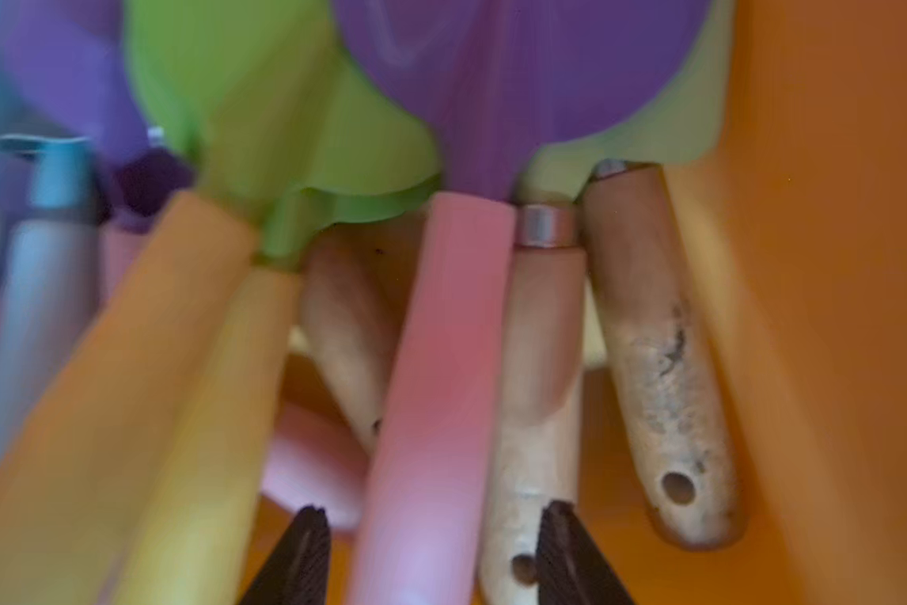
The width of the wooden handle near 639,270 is 20 mm.
